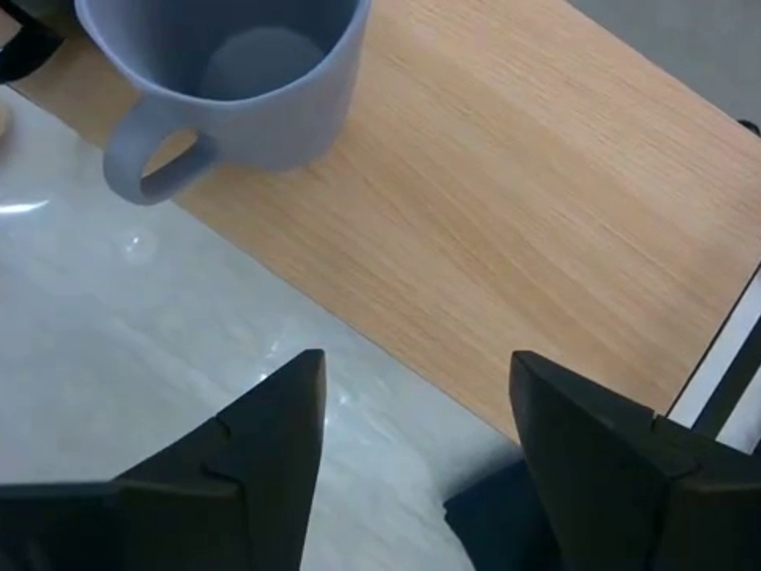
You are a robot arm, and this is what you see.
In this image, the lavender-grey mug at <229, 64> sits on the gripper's left.
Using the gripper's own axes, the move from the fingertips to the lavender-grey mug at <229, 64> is 8.1 cm left, 6.7 cm up and 16.3 cm forward.
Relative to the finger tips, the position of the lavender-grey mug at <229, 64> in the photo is higher.
